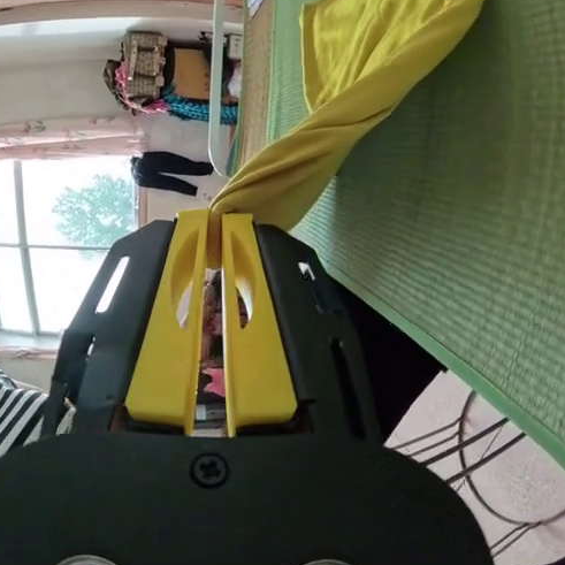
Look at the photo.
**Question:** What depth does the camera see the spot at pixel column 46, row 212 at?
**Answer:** 8.6 feet.

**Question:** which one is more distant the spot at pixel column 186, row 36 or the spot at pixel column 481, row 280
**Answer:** The spot at pixel column 186, row 36.

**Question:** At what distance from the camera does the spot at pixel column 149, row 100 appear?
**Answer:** 6.2 feet.

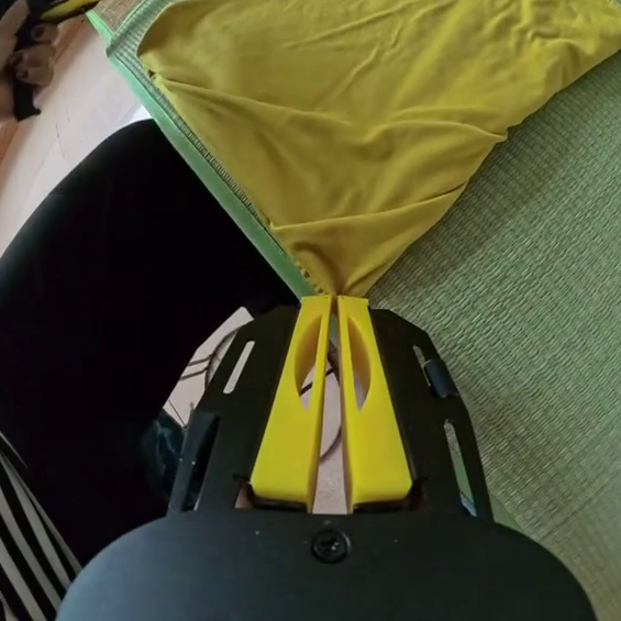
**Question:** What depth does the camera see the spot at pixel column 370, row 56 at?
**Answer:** 0.7 feet.

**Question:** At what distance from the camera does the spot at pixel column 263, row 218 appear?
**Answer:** 0.8 feet.

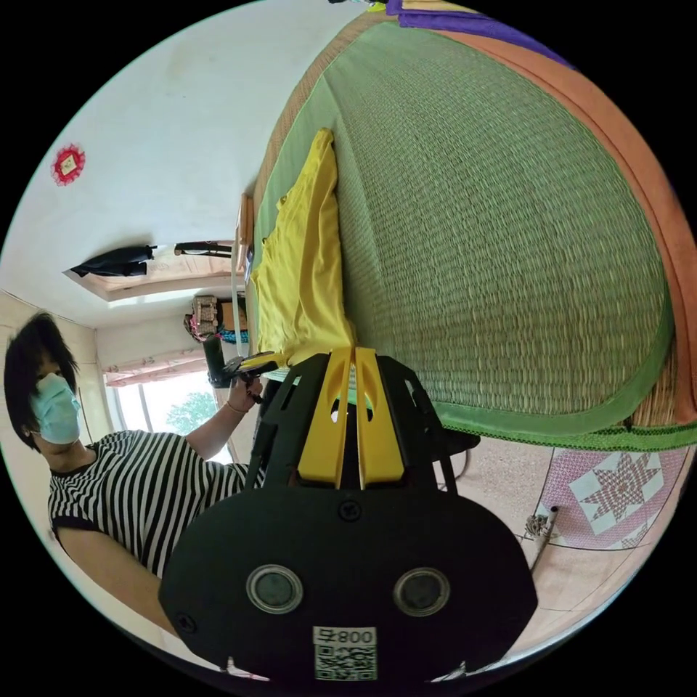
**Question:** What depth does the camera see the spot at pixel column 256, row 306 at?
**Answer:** 2.7 feet.

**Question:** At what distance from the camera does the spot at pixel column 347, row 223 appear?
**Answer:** 0.7 feet.

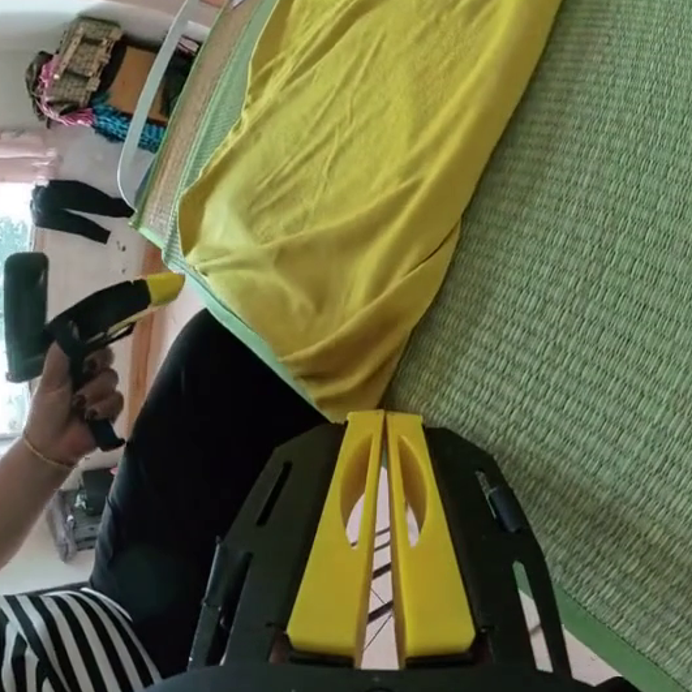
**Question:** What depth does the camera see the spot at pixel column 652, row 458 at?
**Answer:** 0.3 feet.

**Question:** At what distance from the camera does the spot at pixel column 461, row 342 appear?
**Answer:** 0.6 feet.

